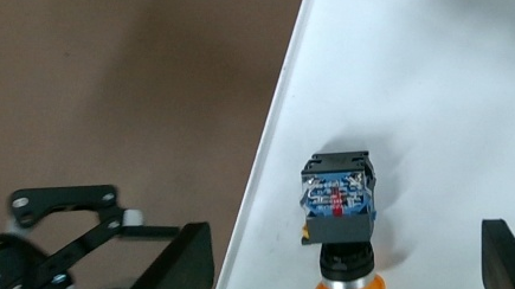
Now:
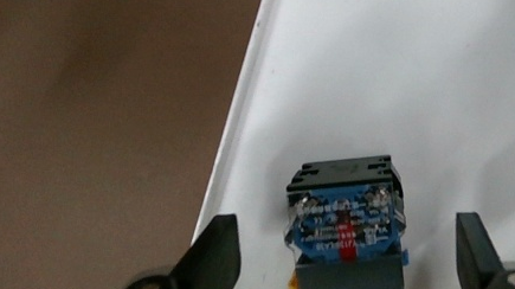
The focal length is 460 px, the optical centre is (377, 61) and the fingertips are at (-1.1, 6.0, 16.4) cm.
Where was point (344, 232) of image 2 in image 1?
[335, 199]
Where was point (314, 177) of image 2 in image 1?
[318, 165]
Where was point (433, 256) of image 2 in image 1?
[395, 215]
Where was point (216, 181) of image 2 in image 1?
[257, 163]
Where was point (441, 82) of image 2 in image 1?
[403, 105]
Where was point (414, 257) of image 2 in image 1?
[383, 216]
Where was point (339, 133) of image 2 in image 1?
[337, 134]
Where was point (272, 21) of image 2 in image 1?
[293, 65]
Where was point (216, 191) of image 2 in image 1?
[257, 169]
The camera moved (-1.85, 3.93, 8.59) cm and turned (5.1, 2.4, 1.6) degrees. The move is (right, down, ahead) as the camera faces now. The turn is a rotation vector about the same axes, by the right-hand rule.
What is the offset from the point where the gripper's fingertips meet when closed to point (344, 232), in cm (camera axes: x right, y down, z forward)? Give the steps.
Match in image 1: (335, 199)
Lens distortion: small
Corrected for the turn = (335, 199) rotated by (-5.1, -2.4, -1.6) degrees = (318, 247)
Parallax in x = 318 - 344 = -26 px
Pixels from centre = 318 - 377 = -59 px
Depth = (focal length * move right - pixels from centre * move ahead) / parallax = (460 * (-1.85) - (-59) * 8.59) / (-26) = (-851 - (-506.81)) / (-26) = -344.19 / (-26) = 13.2 cm
Right of the camera = (x - centre x) * depth / focal length = (344 - 377) * 13.2 / 460 = -0.9 cm
Down from the camera = (y - centre y) * depth / focal length = (232 - 61) * 13.2 / 460 = 4.9 cm
Offset = (right, down, depth) - fingertips = (-0.9, 4.9, 13.2) - (-1.1, 6.0, 16.4) = (0.2, -1.1, -3.2) cm
If I closed now, would that point be between the fingertips? maybe
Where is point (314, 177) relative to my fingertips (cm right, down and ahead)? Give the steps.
Match in image 1: (318, 165)
Lens distortion: small
Corrected for the turn = (318, 165) rotated by (-5.1, -2.4, -1.6) degrees = (300, 212)
Parallax in y = 212 - 177 = 35 px
Pixels from centre = 212 - 61 = 151 px
Depth = (focal length * move down - pixels from centre * move ahead) / parallax = (460 * 3.93 - 151 * 8.59) / 35 = (1807.8 - 1297.09) / 35 = 510.71 / 35 = 14.6 cm
Right of the camera = (x - centre x) * depth / focal length = (314 - 377) * 14.6 / 460 = -2.0 cm
Down from the camera = (y - centre y) * depth / focal length = (177 - 61) * 14.6 / 460 = 3.7 cm
Offset = (right, down, depth) - fingertips = (-2.0, 3.7, 14.6) - (-1.1, 6.0, 16.4) = (-0.9, -2.3, -1.8) cm
If I closed now, would that point be between the fingertips? no
